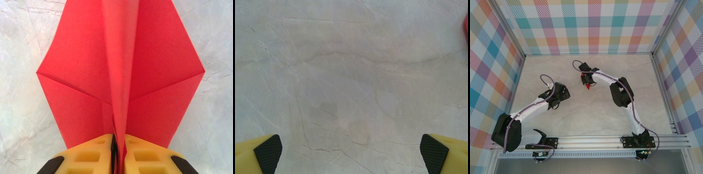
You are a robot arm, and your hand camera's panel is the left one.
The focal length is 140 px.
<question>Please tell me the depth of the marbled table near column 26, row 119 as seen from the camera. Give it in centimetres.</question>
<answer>about 9.9 centimetres</answer>
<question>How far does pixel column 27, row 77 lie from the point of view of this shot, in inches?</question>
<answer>about 3.9 inches</answer>
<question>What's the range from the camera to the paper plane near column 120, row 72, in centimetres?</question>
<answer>about 9.5 centimetres</answer>
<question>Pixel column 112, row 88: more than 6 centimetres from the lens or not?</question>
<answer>yes</answer>
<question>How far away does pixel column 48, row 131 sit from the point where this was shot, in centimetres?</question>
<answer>about 9.8 centimetres</answer>
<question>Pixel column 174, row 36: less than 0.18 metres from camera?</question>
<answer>yes</answer>
